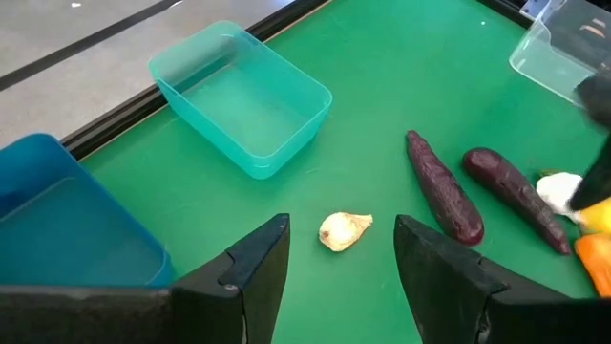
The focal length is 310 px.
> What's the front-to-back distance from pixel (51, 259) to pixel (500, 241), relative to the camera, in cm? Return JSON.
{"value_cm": 8.7}
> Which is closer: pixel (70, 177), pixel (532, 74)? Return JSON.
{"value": "pixel (70, 177)"}
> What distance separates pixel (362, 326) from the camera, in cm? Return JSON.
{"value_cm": 30.2}
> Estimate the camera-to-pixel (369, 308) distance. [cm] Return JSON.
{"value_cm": 31.1}
